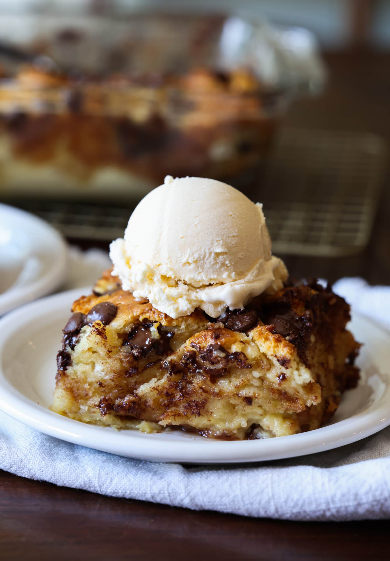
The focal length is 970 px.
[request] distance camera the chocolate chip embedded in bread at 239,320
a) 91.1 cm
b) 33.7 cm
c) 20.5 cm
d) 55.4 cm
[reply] b
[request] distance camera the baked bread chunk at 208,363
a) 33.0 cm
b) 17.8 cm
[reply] a
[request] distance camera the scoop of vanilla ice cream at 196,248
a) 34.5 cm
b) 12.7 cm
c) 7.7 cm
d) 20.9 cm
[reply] a
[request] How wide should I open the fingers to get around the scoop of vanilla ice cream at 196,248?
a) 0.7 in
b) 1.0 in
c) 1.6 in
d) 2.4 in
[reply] d
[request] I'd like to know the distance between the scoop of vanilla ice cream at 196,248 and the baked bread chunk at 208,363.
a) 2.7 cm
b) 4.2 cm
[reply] b
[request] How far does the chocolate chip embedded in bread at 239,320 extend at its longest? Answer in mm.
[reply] 14 mm
